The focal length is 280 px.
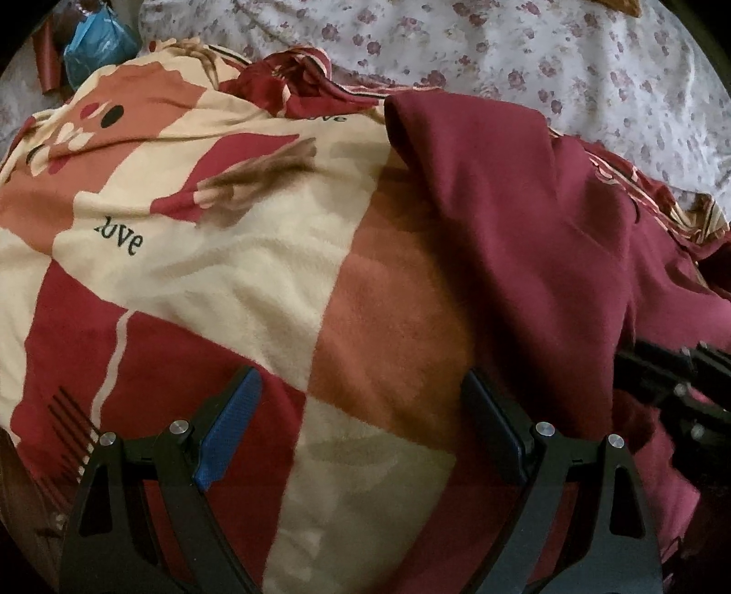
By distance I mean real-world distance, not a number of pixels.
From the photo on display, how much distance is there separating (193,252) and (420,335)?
0.141m

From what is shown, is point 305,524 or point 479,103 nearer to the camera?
point 305,524

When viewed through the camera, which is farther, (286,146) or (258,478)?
(286,146)

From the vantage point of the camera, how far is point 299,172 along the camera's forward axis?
179 mm

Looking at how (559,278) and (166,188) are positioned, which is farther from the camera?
(166,188)

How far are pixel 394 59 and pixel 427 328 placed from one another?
1.167ft

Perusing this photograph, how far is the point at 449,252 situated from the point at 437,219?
0.026 metres

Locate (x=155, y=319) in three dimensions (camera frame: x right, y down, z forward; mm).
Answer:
(-113, 11, 124)

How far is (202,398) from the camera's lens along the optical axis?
0.105m

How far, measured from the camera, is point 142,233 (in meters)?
0.167

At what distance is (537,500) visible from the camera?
4.3 cm

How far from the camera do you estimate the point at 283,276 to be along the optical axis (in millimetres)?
133

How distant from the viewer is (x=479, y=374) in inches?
3.97

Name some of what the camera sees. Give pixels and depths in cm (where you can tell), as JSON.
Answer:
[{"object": "floral bedsheet", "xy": [526, 50]}, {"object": "patterned blanket", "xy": [219, 256], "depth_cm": 13.8}]

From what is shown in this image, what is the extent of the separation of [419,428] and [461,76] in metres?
0.388

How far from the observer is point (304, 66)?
266 millimetres

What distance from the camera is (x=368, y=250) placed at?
147mm

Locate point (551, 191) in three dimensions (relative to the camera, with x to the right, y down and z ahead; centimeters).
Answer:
(13.6, -7.8, 15.8)
